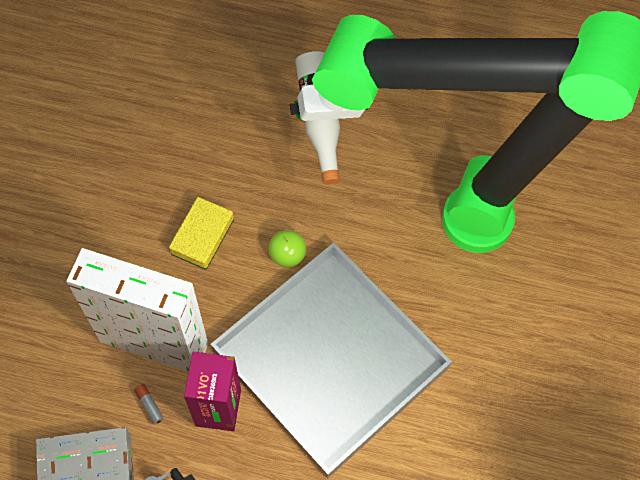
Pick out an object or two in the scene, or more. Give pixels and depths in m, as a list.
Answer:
- tray (331, 358): 1.836 m

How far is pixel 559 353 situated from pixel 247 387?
21.69 inches

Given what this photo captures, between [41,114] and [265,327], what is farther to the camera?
[41,114]

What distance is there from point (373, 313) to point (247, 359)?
23.8 centimetres

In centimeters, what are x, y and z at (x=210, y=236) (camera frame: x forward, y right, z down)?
(189.5, -19.8, -0.6)

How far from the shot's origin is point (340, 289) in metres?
1.89

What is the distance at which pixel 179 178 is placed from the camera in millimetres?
1981

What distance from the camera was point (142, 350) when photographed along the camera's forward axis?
5.909 feet

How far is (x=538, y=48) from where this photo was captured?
1.43 m

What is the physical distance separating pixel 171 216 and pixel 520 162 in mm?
669

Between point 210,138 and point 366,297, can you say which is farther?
point 210,138

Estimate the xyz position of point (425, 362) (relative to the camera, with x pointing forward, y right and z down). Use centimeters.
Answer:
(183.5, 18.5, 21.4)

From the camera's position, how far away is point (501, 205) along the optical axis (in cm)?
179.5

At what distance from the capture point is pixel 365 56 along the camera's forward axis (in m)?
1.57

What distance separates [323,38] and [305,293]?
55.3cm

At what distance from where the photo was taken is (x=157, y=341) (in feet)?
5.64

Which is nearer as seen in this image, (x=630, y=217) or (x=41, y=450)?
(x=41, y=450)

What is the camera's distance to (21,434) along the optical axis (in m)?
1.78
